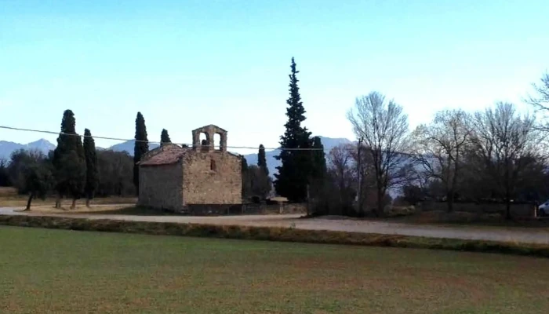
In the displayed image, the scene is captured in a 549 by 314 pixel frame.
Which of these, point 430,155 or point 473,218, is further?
point 430,155

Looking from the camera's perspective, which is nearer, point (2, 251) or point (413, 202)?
point (2, 251)

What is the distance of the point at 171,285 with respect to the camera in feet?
48.8

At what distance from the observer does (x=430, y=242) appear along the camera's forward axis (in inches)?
1044

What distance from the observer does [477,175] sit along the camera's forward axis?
145 ft

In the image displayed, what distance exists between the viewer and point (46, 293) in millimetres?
13461

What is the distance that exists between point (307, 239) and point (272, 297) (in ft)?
56.2

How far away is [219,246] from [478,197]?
27.6m

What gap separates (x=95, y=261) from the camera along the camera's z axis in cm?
2103

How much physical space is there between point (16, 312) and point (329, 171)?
172ft

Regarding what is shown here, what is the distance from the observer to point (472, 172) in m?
45.3

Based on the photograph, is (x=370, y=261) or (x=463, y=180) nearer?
(x=370, y=261)

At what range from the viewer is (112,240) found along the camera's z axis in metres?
30.7

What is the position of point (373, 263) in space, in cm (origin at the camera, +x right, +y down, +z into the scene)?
(315, 337, 2077)

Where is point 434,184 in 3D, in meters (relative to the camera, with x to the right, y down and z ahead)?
(14.33, 2.43, 58.75)

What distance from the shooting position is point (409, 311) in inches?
459

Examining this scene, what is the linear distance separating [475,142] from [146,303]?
122 feet

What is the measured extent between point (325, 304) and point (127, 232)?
85.5 ft

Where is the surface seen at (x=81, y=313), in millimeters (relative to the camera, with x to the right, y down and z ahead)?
(-3234, 2617, 10945)

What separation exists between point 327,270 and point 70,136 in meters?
51.5

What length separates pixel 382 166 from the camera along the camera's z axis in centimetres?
5266

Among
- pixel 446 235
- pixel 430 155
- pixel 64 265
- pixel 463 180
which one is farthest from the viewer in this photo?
pixel 430 155

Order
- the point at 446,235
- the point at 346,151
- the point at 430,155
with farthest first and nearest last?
the point at 346,151 > the point at 430,155 > the point at 446,235
